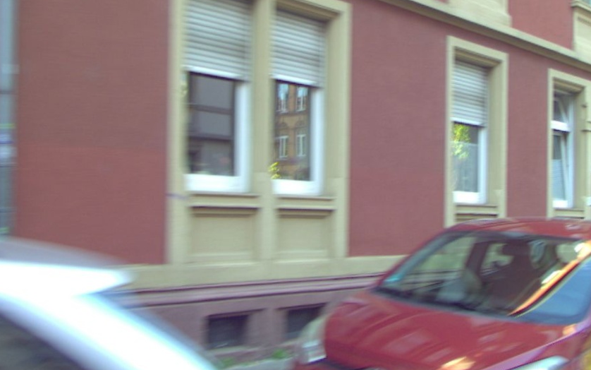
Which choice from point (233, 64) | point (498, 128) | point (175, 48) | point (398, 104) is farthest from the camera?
point (498, 128)

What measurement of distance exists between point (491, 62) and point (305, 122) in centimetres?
355

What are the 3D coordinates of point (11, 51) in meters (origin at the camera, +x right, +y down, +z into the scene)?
(-2.13, -0.96, 5.16)

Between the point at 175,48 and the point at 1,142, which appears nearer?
the point at 1,142

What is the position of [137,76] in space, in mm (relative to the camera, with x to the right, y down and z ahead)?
(-1373, -902, 6035)

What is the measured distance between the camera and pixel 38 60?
5.41 meters

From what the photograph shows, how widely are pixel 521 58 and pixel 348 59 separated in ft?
12.9

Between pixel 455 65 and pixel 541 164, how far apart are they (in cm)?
239

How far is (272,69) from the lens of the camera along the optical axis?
23.6ft

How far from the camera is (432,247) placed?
15.6 feet

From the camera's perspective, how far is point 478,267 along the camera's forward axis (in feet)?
17.8

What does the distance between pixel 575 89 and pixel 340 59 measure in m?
6.12

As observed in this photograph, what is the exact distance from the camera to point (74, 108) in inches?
221

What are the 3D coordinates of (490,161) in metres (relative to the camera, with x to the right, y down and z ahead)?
(2.79, -0.32, 10.35)

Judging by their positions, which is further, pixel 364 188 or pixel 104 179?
pixel 364 188

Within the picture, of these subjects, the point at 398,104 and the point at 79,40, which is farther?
the point at 398,104

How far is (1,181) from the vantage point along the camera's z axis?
5.10m

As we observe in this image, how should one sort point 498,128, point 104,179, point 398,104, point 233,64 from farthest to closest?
point 498,128 > point 398,104 > point 233,64 > point 104,179

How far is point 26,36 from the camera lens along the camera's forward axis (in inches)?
211

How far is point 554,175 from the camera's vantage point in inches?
494

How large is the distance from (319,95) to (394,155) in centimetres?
124

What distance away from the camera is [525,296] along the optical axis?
5.30m

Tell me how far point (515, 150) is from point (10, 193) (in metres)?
7.62
